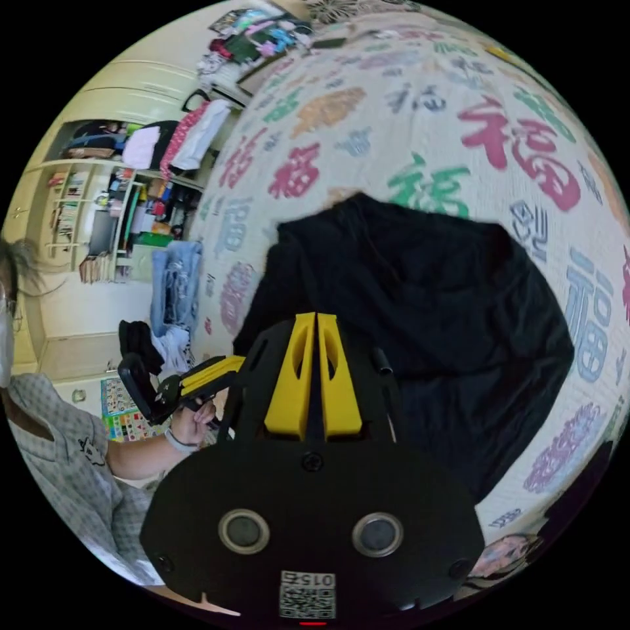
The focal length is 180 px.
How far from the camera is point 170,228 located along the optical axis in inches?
68.16

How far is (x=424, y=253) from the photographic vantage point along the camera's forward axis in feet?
0.550

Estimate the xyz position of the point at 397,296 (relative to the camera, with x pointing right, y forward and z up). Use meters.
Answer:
(0.090, 0.187, 0.024)

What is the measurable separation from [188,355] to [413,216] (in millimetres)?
777

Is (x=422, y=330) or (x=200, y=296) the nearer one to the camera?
(x=422, y=330)

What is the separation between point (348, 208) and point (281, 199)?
0.546ft

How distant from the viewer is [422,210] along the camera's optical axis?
0.169 m

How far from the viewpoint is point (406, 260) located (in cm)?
17.9

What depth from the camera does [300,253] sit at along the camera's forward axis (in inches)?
10.08

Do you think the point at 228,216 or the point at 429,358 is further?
the point at 228,216

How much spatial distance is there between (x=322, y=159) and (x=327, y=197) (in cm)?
9.0

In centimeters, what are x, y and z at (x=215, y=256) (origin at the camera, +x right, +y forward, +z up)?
(-27.2, 45.1, 17.2)

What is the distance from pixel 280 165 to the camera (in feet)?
1.015

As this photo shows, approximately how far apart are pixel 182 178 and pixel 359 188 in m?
2.227

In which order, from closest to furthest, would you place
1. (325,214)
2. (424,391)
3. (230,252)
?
(424,391), (325,214), (230,252)

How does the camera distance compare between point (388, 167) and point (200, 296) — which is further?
point (200, 296)

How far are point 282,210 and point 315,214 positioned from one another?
0.298 ft

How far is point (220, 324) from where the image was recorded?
43.9 centimetres

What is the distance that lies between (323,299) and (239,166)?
520 mm

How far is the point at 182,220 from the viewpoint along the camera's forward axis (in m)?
1.878

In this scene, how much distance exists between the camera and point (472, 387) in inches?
5.69

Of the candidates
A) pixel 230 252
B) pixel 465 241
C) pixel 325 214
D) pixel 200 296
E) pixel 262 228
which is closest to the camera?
pixel 465 241

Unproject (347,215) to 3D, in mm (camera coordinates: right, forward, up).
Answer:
(42, 210, 131)
